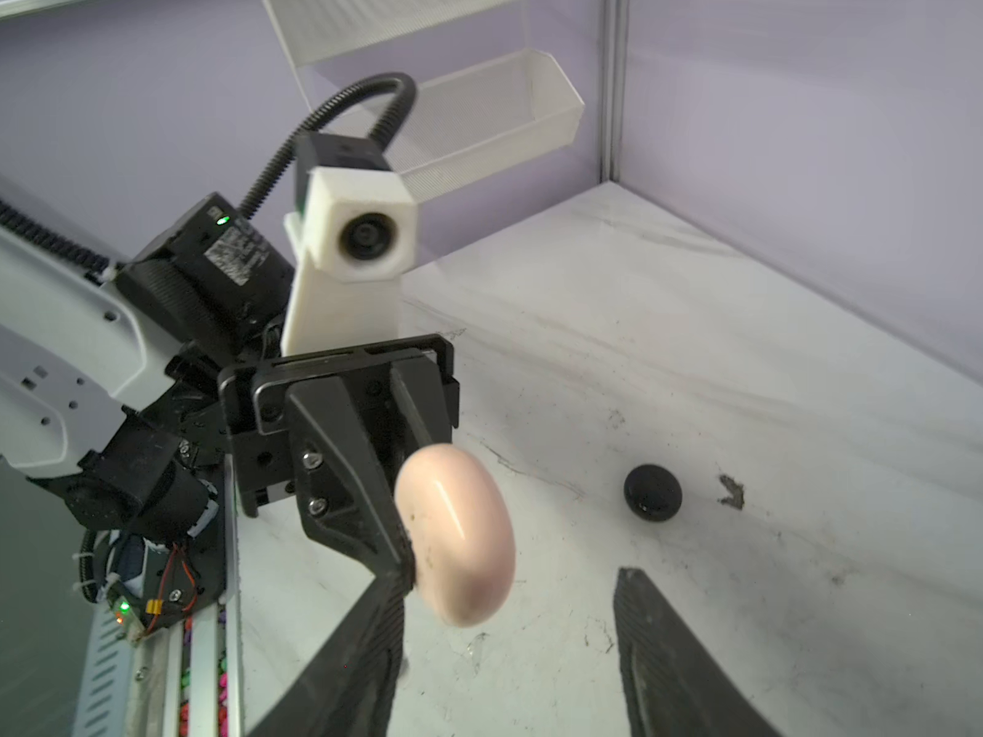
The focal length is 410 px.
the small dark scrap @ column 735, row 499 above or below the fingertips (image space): Above
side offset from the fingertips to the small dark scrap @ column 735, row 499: Right by 20 cm
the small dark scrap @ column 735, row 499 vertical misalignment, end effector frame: Down by 18 cm
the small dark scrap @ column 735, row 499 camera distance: 37 cm
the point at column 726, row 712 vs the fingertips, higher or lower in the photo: Lower
